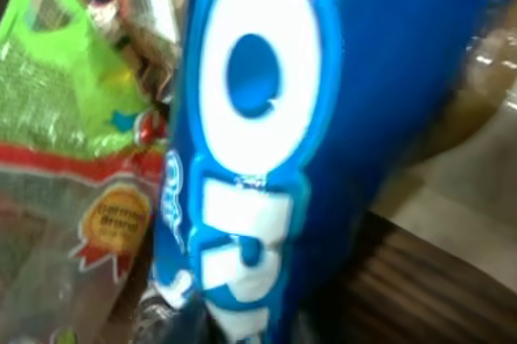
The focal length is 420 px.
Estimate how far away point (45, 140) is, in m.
0.147
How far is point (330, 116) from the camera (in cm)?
6.7
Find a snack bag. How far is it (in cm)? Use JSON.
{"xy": [337, 9], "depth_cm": 6.2}
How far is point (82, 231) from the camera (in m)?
0.127
